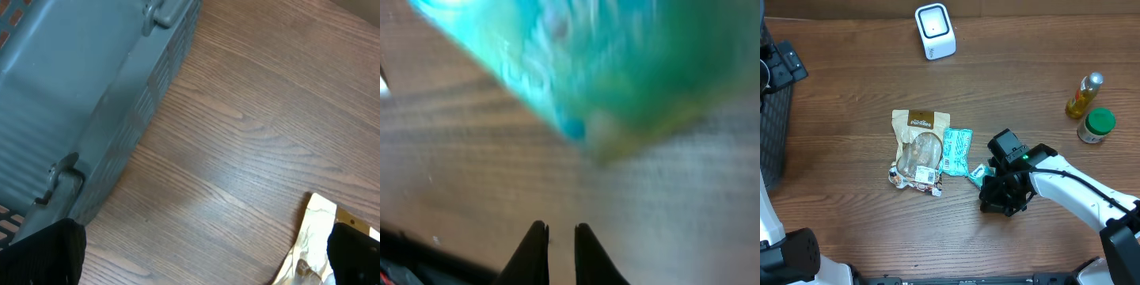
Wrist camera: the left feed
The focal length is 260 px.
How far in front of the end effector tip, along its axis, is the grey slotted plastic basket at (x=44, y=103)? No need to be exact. 0.31 m
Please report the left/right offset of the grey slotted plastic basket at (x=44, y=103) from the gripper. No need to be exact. 0.25 m left
